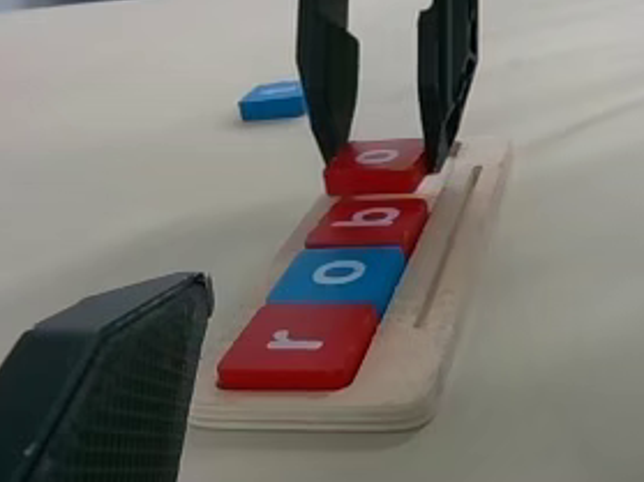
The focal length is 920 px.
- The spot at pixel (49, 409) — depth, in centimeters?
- The spot at pixel (49, 409) sits about 7.0 cm away.
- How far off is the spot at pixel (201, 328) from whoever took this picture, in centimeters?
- It's 10.4 cm away.
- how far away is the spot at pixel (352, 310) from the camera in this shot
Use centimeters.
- Looks like 22.6 cm.
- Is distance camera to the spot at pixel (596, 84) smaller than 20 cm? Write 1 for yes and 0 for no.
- 0
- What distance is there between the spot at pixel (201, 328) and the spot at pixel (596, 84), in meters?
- Best guess: 0.331 m.
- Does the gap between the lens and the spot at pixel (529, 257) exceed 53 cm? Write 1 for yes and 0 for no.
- 0
